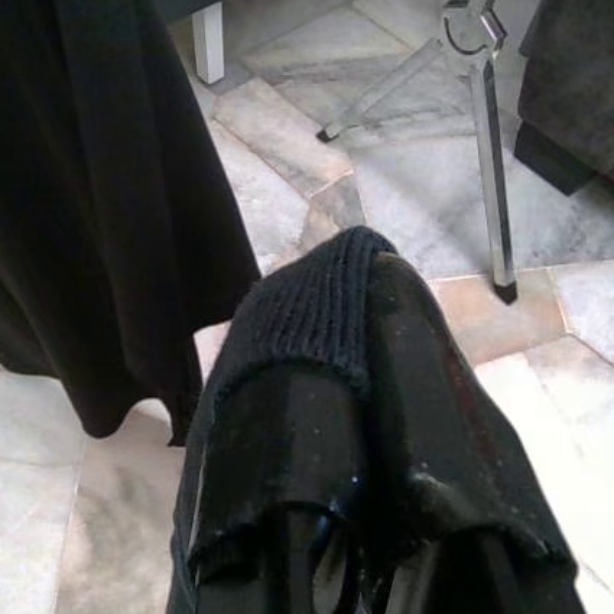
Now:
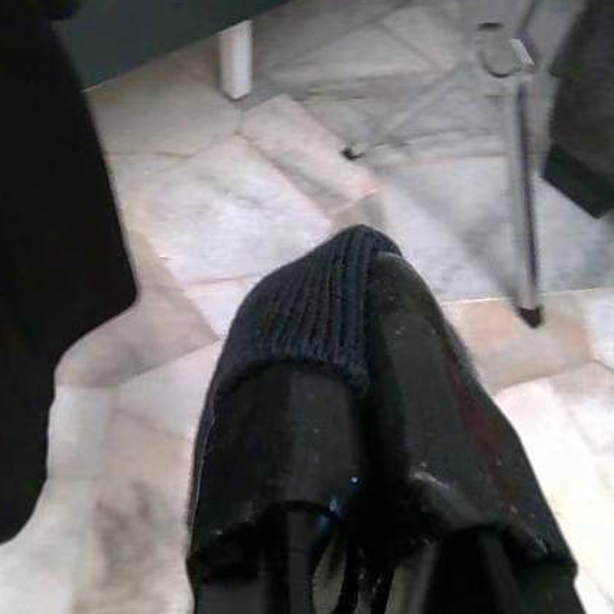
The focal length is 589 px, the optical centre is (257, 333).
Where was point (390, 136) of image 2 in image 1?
[364, 118]
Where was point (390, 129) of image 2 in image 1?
[363, 110]
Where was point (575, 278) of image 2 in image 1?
[548, 254]
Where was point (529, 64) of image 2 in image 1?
[495, 39]
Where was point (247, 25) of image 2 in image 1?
[220, 8]
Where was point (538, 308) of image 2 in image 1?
[512, 284]
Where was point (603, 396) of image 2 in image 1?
[576, 369]
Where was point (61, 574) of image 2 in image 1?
[45, 559]
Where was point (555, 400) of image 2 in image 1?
[530, 374]
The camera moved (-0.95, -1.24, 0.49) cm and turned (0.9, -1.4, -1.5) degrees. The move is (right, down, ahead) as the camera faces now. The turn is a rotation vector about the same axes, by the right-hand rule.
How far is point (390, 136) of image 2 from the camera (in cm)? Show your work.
In image 1: (364, 118)
Lens distortion: small
Corrected for the turn = (364, 118) rotated by (-0.9, 1.4, 1.5) degrees = (384, 130)
Shift in x = 384 − 390 = -6 px, too small to triangulate
Depth ≈ 103.0 cm
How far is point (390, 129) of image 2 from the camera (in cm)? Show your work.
In image 1: (363, 110)
Lens distortion: small
Corrected for the turn = (363, 110) rotated by (-0.9, 1.4, 1.5) degrees = (383, 123)
Shift in x = 383 − 390 = -7 px, too small to triangulate
Depth ≈ 103.5 cm
